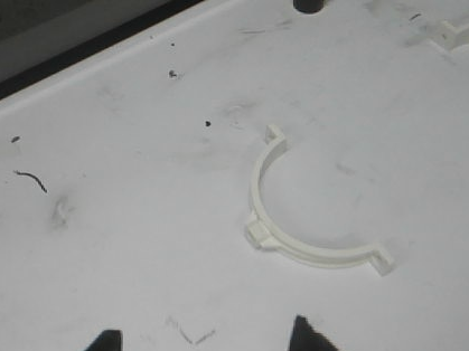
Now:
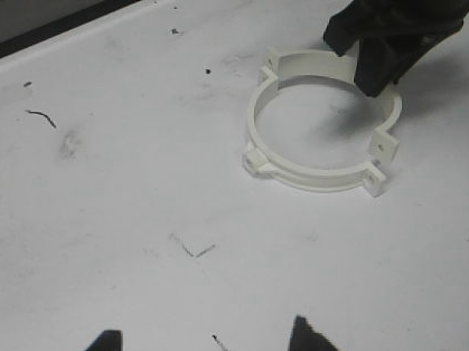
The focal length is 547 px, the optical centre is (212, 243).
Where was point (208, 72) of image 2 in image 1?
[208, 124]
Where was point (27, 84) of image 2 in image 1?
[15, 139]
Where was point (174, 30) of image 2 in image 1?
[171, 73]
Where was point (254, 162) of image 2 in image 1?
[257, 236]
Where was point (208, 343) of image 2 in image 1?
out of view
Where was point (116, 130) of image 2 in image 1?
[111, 193]
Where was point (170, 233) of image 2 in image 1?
[168, 316]
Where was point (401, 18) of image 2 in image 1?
moved
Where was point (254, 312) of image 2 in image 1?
out of view
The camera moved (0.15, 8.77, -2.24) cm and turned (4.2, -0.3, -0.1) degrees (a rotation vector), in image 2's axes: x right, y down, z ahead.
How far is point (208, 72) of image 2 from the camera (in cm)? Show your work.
Same point in image 1: (208, 124)
Lens distortion: small
Corrected for the turn = (208, 124) rotated by (-4.2, 0.3, 0.1) degrees = (211, 165)
Parallax in y = 165 - 72 = 93 px
Pixels from centre = 165 - 243 = -78 px
Depth = (focal length * move down - pixels from centre * move ahead) / parallax = (547 * 8.77 - (-78) * (-2.24)) / 93 = (4797.19 - 174.72) / 93 = 4622.47 / 93 = 49.7 cm
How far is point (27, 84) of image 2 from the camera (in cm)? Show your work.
Same point in image 1: (15, 139)
Lens distortion: small
Corrected for the turn = (15, 139) rotated by (-4.2, 0.3, 0.1) degrees = (21, 180)
Parallax in y = 180 - 84 = 96 px
Pixels from centre = 180 - 243 = -63 px
Depth = (focal length * move down - pixels from centre * move ahead) / parallax = (547 * 8.77 - (-63) * (-2.24)) / 96 = (4797.19 - 141.12) / 96 = 4656.07 / 96 = 48.5 cm
